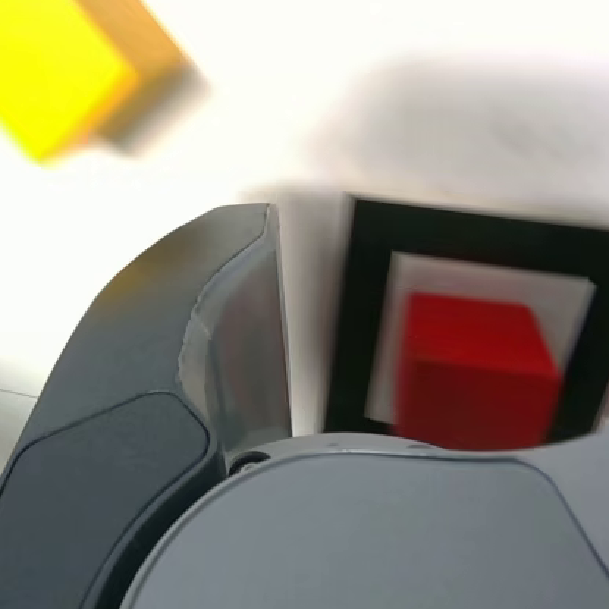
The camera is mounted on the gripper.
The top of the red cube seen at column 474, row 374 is 3.8 cm above the table.
